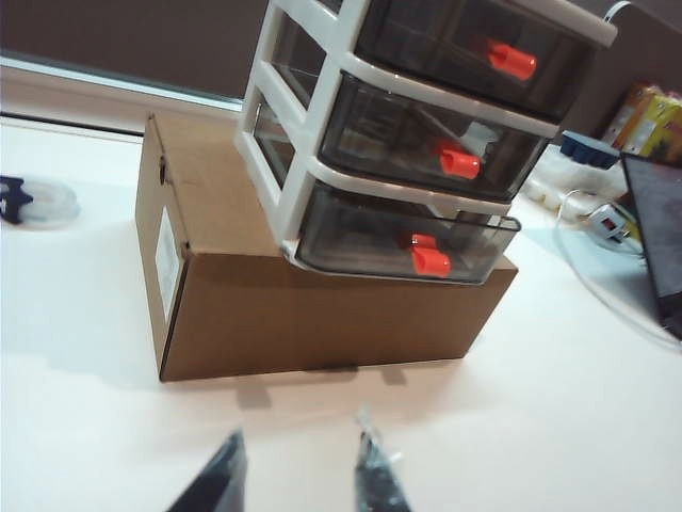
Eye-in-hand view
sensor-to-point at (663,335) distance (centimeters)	58
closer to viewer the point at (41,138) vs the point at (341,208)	point at (341,208)
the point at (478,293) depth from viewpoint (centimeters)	36
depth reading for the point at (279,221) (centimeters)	27
